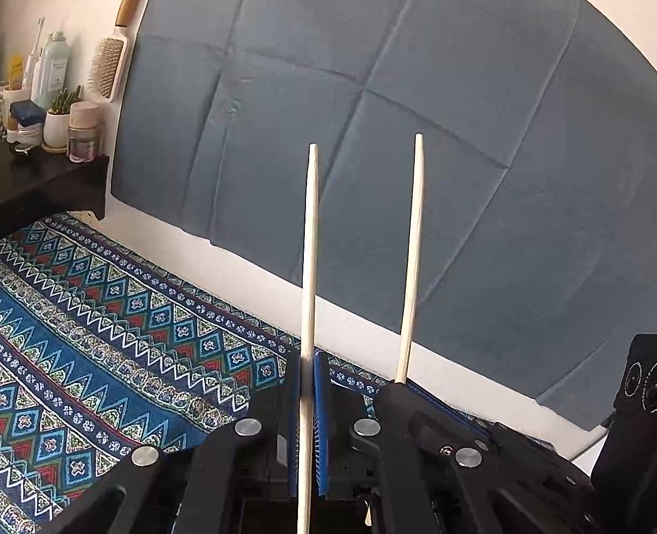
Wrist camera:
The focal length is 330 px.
- Estimate depth: the spot at pixel (x=250, y=469). In centimeters, please. Return JSON.
- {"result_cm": 6.6}
- what is distance between the spot at pixel (x=187, y=397) and the spot at pixel (x=282, y=471)
In centimeters, please. Return JSON.
- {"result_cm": 28.4}
- Tell me the distance from the viewpoint to the spot at pixel (x=268, y=301). In centimeters, please. Return JSON.
- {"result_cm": 52.7}
